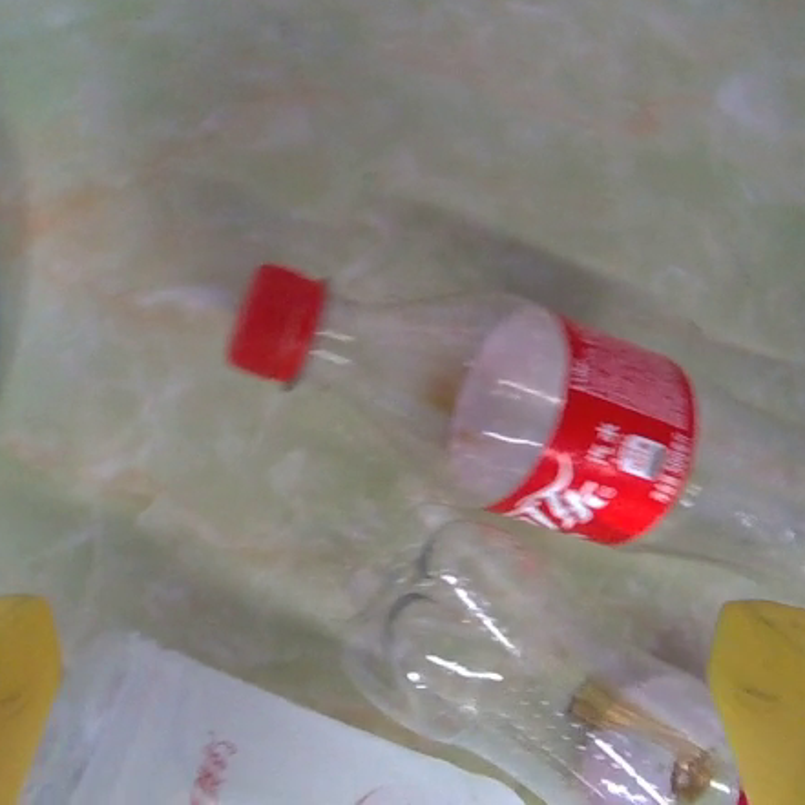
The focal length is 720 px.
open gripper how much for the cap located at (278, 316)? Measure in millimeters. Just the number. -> 19
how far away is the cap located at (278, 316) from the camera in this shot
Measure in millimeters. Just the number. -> 181
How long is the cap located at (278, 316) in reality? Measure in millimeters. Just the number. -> 28
